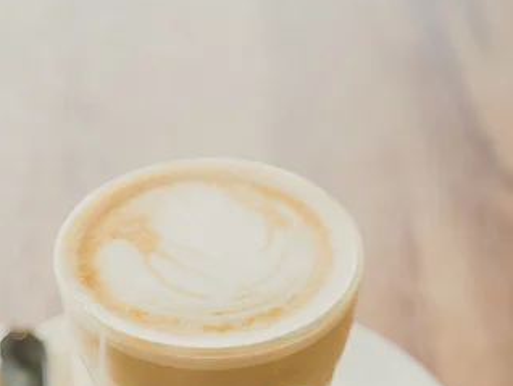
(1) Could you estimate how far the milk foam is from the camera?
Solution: ~362 mm.
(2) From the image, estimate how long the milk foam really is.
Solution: ~71 mm.
